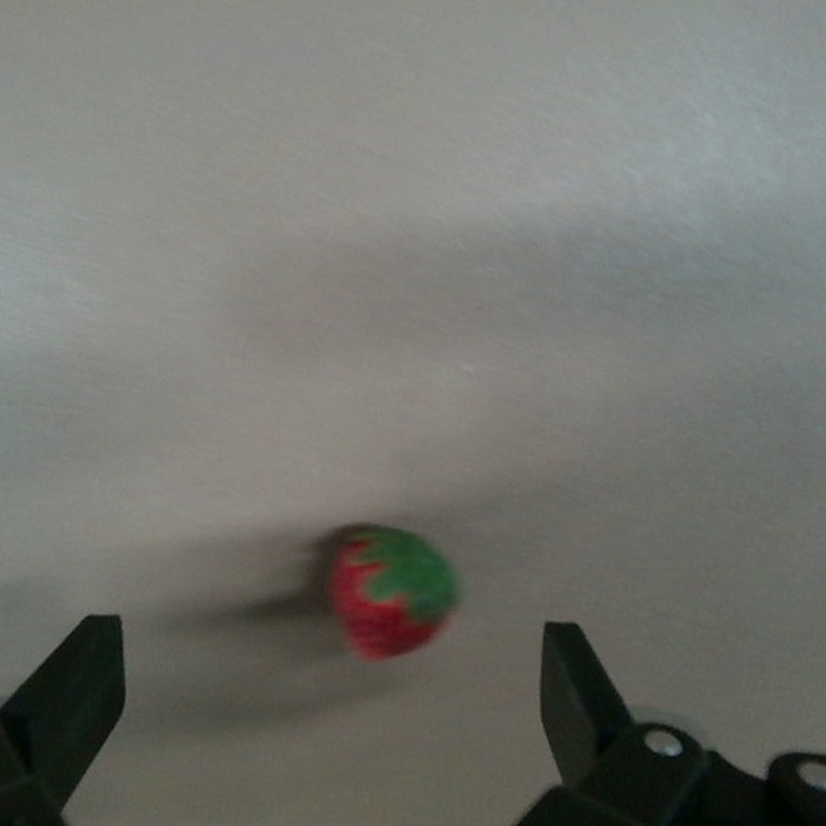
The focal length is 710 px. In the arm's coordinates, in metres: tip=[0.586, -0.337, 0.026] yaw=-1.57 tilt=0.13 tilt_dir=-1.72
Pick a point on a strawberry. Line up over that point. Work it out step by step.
Strawberry: pixel (391, 591)
Going straight down, the gripper lands at: (326, 610)
Gap right in the picture ≈ 0.014 m
Gap up in the picture ≈ 0.013 m
Picture right, in the arm's axes = (cos(yaw), sin(yaw)) = (cos(-1.57), sin(-1.57)) = (0.001, -1.000)
Picture up, in the arm's axes = (-sin(yaw), cos(yaw)) = (1.000, 0.001)
Move = gap right × picture right + gap up × picture up = 0.014 × (0.001, -1.000) + 0.013 × (1.000, 0.001) = (0.013, -0.014) m
Goal = tip + move = (0.586, -0.337) + (0.013, -0.014) = (0.599, -0.351) m
Distance to move = √(0.013² + (-0.014)²) = 0.019 m
Lined up before the move (within 0.02 m)? 0.019 < 0.02, so yes
